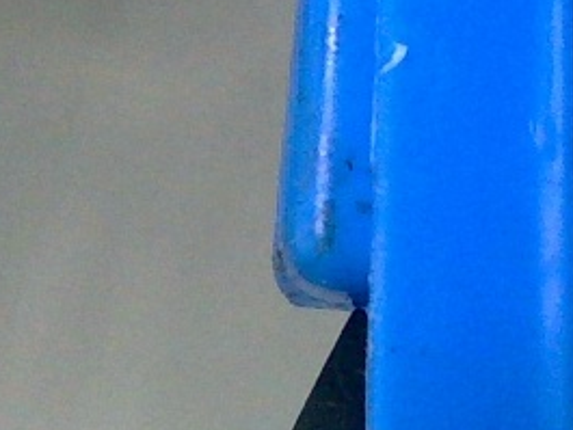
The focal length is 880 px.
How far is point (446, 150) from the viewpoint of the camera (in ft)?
0.219

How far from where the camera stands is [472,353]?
6.5 cm

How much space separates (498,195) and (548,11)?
0.015 meters

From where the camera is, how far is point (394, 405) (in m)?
0.064

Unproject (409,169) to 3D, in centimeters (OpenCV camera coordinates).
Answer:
(1.0, -0.4, 6.7)

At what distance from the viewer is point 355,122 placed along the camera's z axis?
0.229 feet

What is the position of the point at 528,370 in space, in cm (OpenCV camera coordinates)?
(1.8, 1.2, 6.5)

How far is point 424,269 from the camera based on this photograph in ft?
0.216

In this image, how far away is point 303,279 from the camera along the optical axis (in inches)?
2.86

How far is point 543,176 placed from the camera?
6.6 centimetres

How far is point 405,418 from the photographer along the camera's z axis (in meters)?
0.064

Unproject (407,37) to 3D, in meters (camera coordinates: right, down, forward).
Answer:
(0.010, -0.014, 0.068)

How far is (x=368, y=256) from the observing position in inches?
2.69
